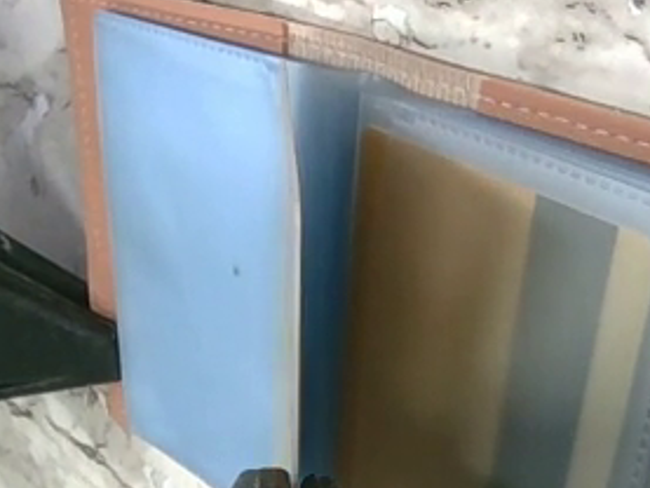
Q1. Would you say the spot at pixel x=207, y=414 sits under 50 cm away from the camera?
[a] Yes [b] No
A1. a

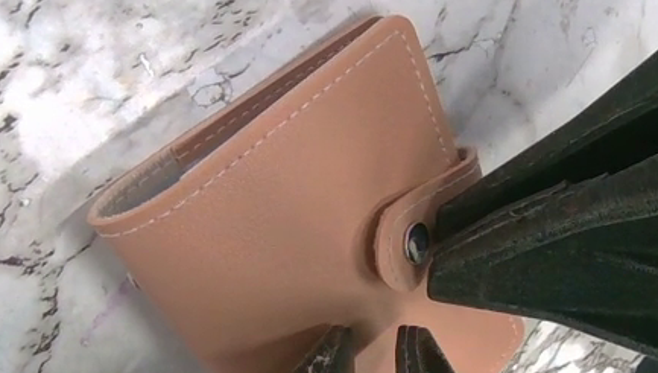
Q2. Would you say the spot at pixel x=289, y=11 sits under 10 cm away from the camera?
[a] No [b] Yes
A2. a

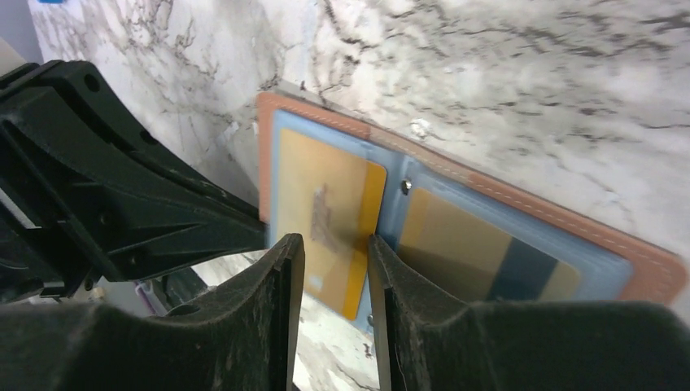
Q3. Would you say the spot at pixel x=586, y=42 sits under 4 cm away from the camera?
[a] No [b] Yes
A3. a

